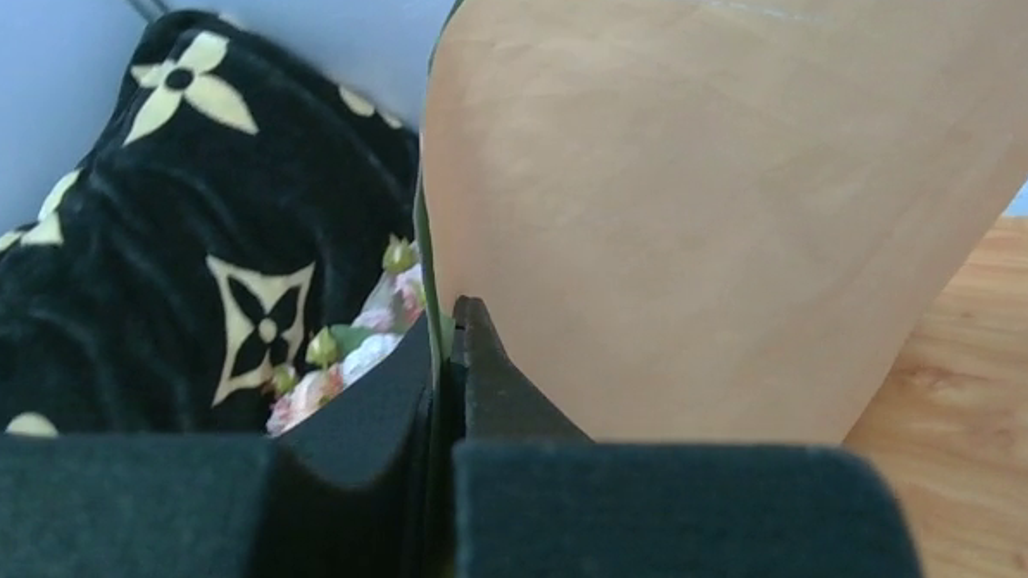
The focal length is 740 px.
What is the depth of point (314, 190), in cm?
72.1
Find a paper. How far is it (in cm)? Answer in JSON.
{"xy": [761, 62], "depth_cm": 20.5}
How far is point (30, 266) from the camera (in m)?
0.631
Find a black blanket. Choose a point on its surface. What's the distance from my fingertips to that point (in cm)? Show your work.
Where the fingertips would meet: pixel (458, 316), depth ≈ 14.9 cm
Black blanket: pixel (111, 321), depth ≈ 61.4 cm
Ahead = object depth − fingertip depth = 61.4 − 14.9 = 46.5 cm
Right of the fingertips ≈ -30.8 cm
Down from the fingertips ≈ 6.7 cm
Distance = √(ahead² + right² + down²) = √(46.5² + (-30.8)² + 6.7²) = 56.2 cm
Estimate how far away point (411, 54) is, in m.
0.757
